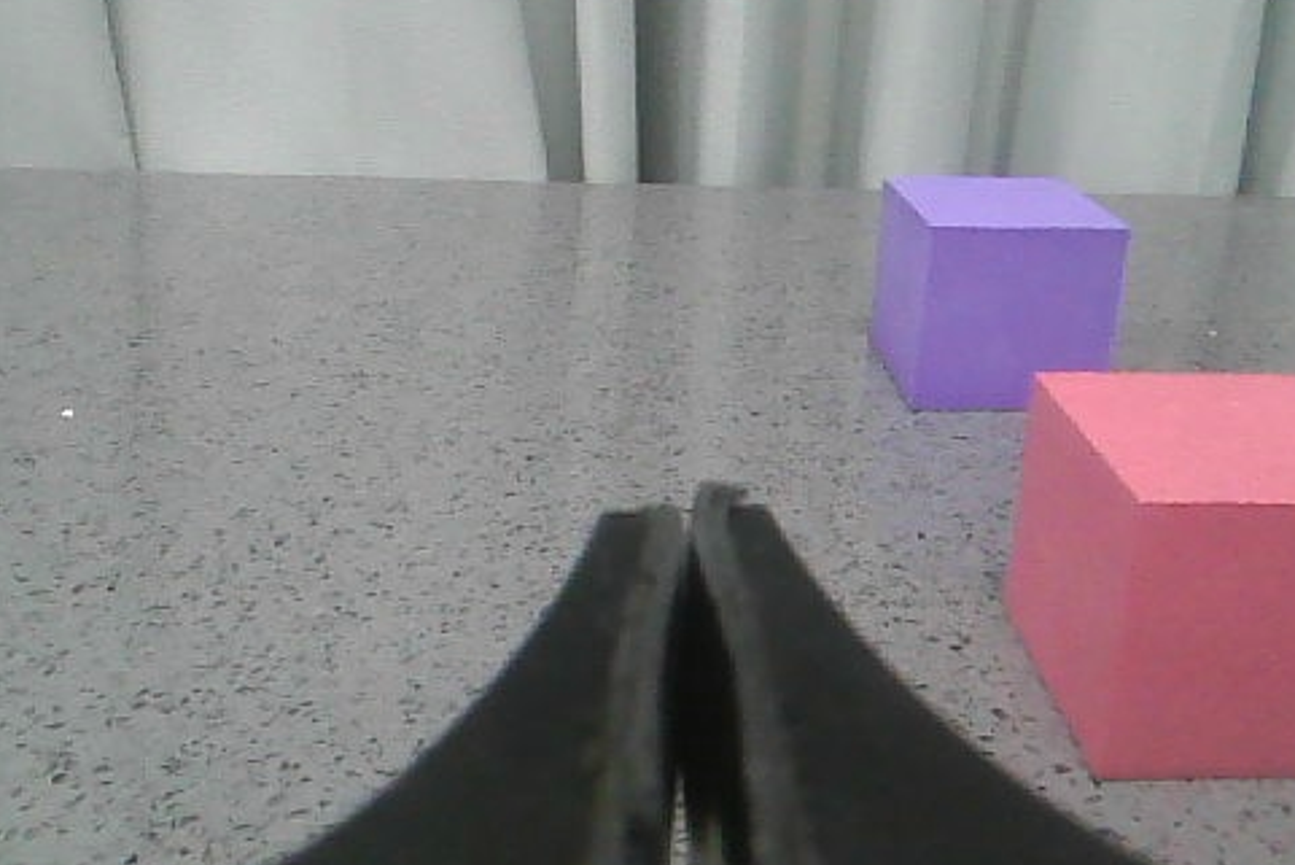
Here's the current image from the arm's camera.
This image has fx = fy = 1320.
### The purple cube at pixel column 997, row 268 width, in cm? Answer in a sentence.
It's about 7.9 cm across.

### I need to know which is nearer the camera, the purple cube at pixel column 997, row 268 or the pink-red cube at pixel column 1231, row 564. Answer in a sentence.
Pretty sure it's the pink-red cube.

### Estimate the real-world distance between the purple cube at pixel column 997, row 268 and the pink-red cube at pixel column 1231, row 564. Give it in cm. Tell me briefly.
16.7 cm

